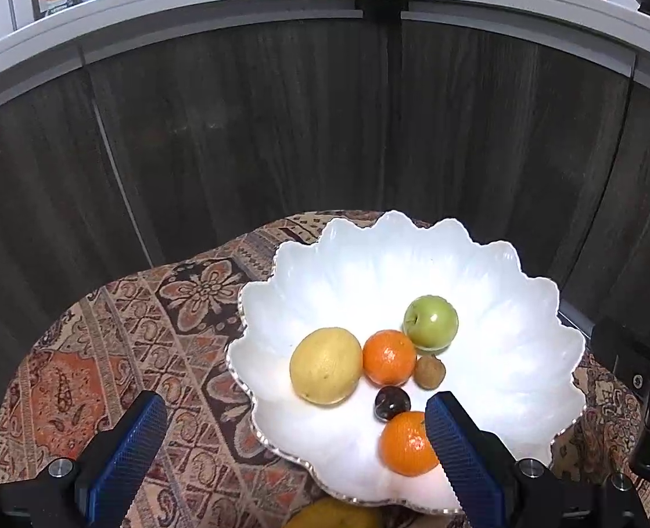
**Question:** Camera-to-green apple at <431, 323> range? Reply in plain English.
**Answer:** The range from the camera to the green apple at <431, 323> is 28.4 cm.

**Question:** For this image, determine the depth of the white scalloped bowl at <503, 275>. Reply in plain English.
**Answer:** Along the camera's viewing axis, the white scalloped bowl at <503, 275> is 31.9 cm out.

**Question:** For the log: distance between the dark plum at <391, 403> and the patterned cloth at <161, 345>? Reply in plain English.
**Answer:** Measured in 3D, the distance from the dark plum at <391, 403> to the patterned cloth at <161, 345> is 22.6 cm.

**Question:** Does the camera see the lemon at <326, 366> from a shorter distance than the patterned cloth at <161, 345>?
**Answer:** Yes.

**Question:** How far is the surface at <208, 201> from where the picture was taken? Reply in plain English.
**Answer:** The surface at <208, 201> is at a depth of 49.3 cm.

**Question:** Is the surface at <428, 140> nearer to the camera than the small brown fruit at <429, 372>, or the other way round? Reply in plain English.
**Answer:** In this photo, of the small brown fruit at <429, 372> and the surface at <428, 140>, the one closer to the camera is the small brown fruit at <429, 372>.

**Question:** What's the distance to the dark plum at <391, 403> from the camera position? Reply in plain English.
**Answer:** The dark plum at <391, 403> sits 24.6 cm from the camera.

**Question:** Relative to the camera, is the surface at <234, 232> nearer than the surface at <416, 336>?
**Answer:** No.

